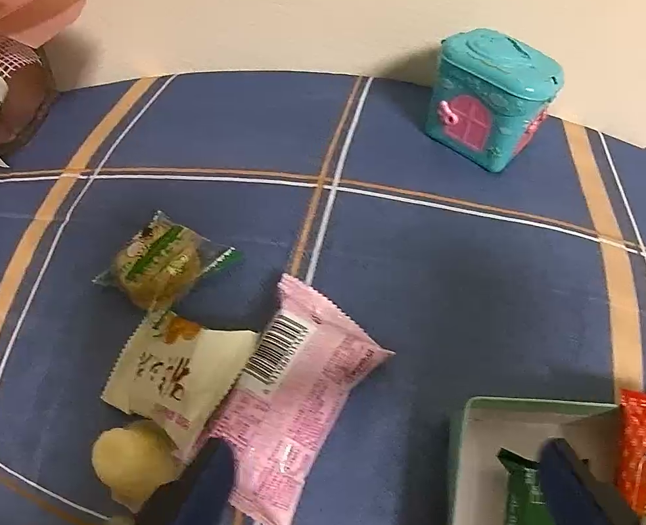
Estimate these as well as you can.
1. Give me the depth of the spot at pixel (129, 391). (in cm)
Maybe 18.5 centimeters.
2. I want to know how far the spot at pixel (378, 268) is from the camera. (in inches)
The camera is 9.1 inches from the spot at pixel (378, 268).
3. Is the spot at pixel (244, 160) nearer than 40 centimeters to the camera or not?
Yep
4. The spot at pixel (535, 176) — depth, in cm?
Estimated at 28.2 centimeters.
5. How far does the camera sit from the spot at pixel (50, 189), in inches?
Estimated at 11.5 inches.
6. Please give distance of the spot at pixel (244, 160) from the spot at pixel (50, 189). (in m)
Approximately 0.182 meters.
